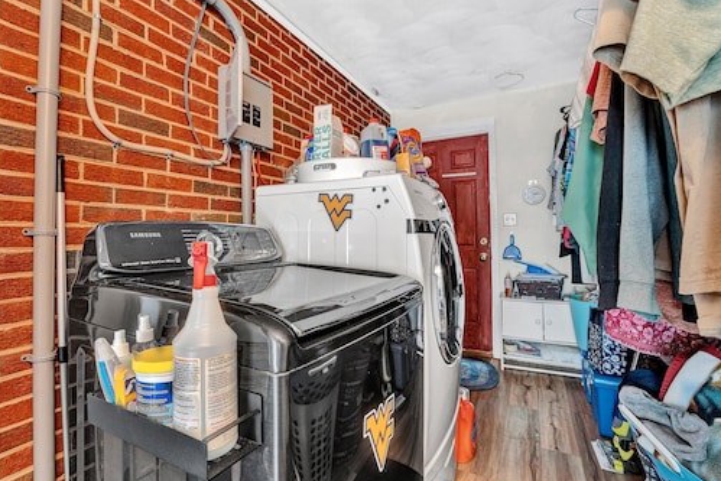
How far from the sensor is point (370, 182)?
4.77 feet

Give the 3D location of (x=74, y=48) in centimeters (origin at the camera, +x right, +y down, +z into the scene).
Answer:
(-92, -62, 112)

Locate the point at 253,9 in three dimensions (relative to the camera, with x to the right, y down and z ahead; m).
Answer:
(-0.57, -1.21, 1.94)

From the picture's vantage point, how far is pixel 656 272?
1.12 meters

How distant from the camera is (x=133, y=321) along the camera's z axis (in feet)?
2.52

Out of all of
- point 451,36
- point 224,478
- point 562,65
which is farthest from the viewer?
point 562,65

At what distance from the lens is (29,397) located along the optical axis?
93 cm

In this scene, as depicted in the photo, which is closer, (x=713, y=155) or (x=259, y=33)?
(x=713, y=155)

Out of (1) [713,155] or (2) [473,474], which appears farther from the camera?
(2) [473,474]

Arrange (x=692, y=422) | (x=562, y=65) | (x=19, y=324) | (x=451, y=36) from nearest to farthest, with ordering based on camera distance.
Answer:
(x=19, y=324)
(x=692, y=422)
(x=451, y=36)
(x=562, y=65)

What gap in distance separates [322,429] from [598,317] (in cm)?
231

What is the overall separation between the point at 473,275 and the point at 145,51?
332 centimetres

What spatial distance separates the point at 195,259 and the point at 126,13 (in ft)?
4.01

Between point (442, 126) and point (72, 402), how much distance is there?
3713mm

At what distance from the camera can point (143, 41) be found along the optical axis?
1345 mm

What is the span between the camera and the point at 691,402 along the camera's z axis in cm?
136

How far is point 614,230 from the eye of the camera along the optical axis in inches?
43.6

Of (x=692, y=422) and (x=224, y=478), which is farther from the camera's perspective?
(x=692, y=422)

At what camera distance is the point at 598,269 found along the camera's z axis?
112cm

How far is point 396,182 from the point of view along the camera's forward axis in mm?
1413

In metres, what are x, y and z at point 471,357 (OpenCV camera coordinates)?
(1.06, 1.15, 3.77)

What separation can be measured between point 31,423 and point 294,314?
0.91 meters

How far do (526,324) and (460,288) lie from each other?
1.74 metres
